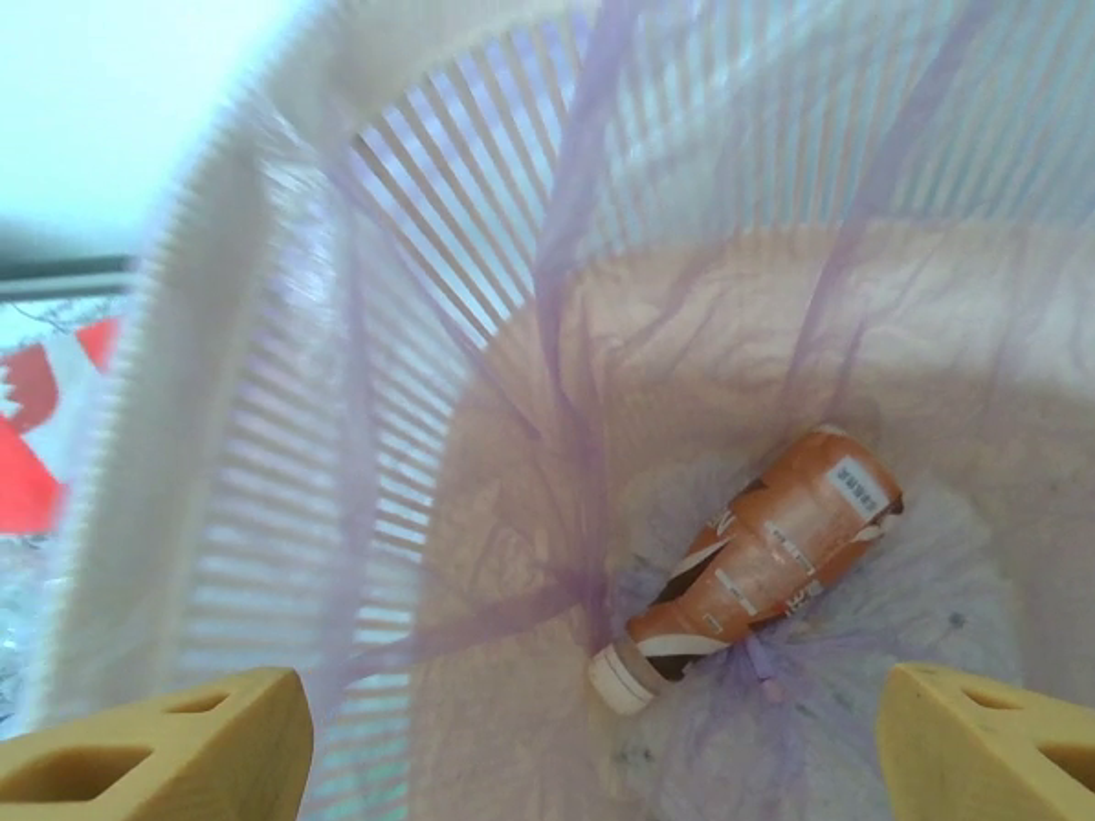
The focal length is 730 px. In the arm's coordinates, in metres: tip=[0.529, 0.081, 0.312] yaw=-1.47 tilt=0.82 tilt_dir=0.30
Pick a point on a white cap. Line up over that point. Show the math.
White cap: at (626, 678)
Where the gripper would land: (711, 692)
Gap right in the image ≈ -0.038 m
Gap up in the image ≈ 0.006 m
Image right, in the arm's axes = (cos(yaw), sin(yaw)) = (cos(-1.47), sin(-1.47)) = (0.101, -0.995)
Image up, in the arm's axes = (-sin(yaw), cos(yaw)) = (0.995, 0.101)
Move = gap right · image right + gap up · image up = -0.038 · (0.101, -0.995) + 0.006 · (0.995, 0.101) = (0.002, 0.038) m
Target = tip + move = (0.529, 0.081) + (0.002, 0.038) = (0.531, 0.119) m
Length of the move = √(0.002² + 0.038²) = 0.038 m
Already lined up (within 0.02 m)? 0.038 ≥ 0.02, so no
